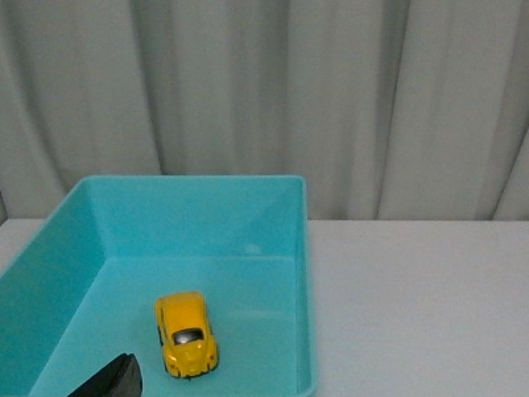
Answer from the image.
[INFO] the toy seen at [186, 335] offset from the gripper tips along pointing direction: 10.1 inches.
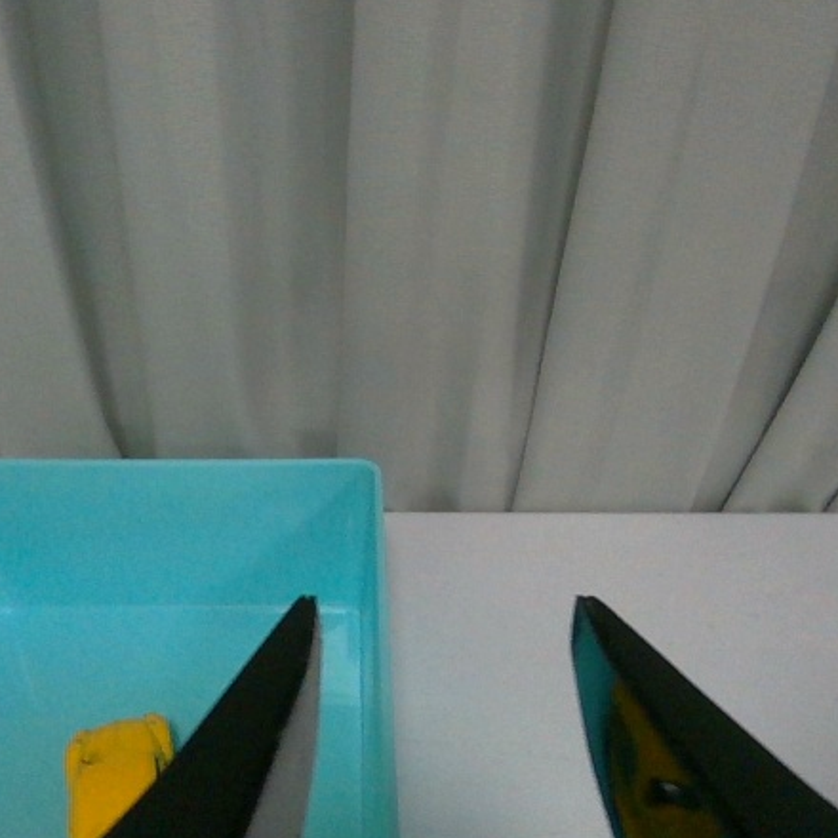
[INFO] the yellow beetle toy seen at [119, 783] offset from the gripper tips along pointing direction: 4.9 inches.
